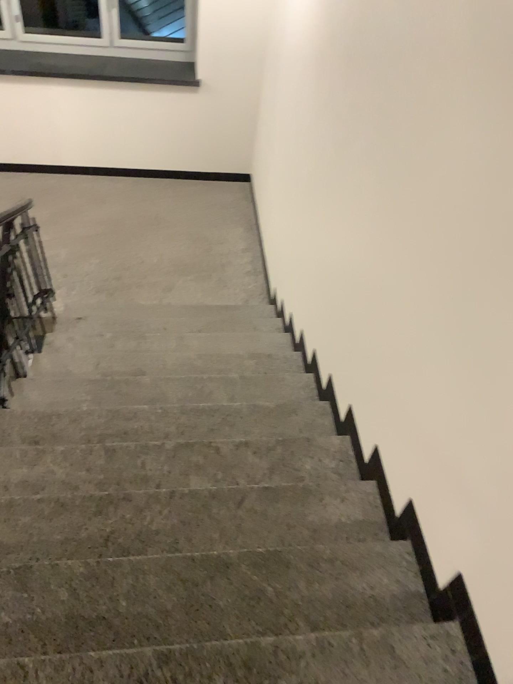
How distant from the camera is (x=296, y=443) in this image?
2.54m

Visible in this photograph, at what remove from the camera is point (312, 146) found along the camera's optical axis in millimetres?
3129

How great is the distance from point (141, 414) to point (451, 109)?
72.8 inches

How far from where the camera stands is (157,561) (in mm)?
1787

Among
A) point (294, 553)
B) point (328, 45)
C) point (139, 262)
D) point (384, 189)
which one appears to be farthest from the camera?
point (139, 262)

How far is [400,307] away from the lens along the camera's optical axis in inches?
76.5

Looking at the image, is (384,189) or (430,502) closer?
(430,502)

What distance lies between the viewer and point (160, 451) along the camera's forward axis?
2.42 meters

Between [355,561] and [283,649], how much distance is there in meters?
0.44

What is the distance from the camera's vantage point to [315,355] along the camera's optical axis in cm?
316

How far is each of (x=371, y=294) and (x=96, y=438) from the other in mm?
1320

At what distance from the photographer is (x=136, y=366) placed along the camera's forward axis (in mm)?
3203

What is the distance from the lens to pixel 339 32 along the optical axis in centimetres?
264

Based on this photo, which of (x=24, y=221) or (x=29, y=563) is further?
(x=24, y=221)

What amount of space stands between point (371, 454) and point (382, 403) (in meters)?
0.27

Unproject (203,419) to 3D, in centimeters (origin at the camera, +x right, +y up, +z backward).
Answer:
(-25, -40, -269)

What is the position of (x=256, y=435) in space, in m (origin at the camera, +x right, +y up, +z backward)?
(0.00, -0.46, -2.59)

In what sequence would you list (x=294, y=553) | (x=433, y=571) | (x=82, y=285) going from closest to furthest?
(x=433, y=571) → (x=294, y=553) → (x=82, y=285)

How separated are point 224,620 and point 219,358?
72.2 inches

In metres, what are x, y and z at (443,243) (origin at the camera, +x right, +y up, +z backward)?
(0.54, 0.26, -1.64)

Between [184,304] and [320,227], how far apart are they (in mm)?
1577

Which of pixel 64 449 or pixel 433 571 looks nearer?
pixel 433 571

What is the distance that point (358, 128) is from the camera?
238cm
